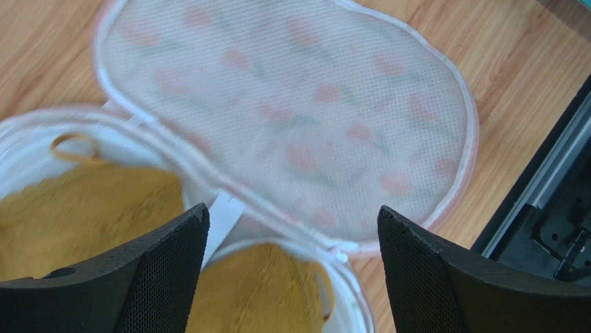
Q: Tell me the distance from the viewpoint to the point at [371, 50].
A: From the viewpoint of this photo, the point at [371, 50] is 27.8cm away.
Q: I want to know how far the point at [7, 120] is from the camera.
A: The camera sees the point at [7, 120] at a depth of 22.0cm.
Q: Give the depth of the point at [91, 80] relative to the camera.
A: Along the camera's viewing axis, the point at [91, 80] is 24.9cm out.
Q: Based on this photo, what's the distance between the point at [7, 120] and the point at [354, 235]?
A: Between the point at [7, 120] and the point at [354, 235], the distance is 26.5cm.
